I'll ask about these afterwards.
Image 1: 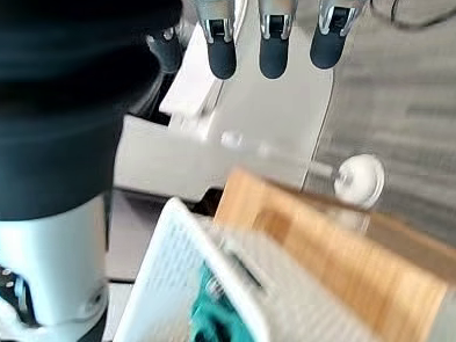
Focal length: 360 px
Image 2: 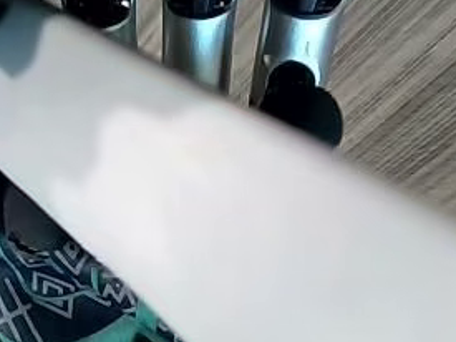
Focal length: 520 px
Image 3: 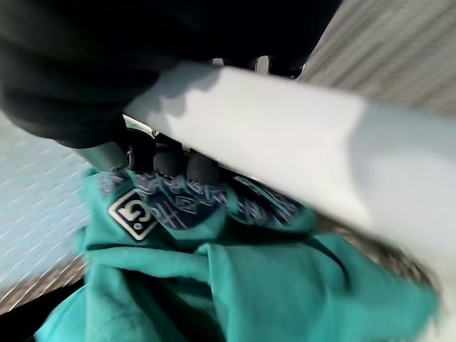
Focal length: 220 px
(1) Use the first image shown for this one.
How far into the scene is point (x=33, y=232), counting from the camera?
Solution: ~0.098 m.
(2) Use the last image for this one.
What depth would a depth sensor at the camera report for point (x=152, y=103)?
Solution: ~0.081 m.
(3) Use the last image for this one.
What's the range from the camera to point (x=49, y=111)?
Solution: ~0.069 m.
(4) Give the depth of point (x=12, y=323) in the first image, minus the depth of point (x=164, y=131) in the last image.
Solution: 0.040 m.
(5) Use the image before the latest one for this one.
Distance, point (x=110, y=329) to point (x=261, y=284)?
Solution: ~0.071 m.
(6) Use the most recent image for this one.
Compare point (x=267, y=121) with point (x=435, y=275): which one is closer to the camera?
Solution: Point (x=267, y=121).
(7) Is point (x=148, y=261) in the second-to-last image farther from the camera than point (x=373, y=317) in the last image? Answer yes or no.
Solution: No.
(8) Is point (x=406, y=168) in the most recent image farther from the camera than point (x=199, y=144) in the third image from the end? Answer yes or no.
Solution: No.
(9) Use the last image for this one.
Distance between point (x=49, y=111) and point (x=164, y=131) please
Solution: ~0.035 m.
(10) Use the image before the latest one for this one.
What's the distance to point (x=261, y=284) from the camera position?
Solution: ~0.058 m.
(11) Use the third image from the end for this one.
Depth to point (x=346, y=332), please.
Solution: ~0.316 m.
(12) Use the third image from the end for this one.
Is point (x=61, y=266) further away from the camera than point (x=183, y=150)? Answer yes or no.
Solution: No.
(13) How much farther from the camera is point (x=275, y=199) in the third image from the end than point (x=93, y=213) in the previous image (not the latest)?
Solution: 0.432 m.
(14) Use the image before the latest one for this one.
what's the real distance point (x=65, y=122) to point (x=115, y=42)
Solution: ~0.013 m.
